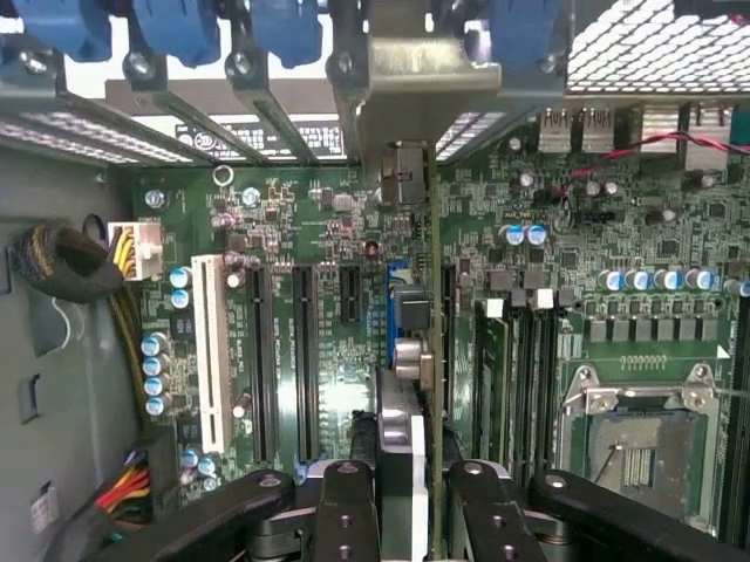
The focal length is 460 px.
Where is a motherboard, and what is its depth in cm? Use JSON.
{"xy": [592, 289], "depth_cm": 20.9}
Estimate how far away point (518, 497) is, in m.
0.097
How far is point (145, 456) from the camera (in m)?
0.191
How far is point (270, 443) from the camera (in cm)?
21.2
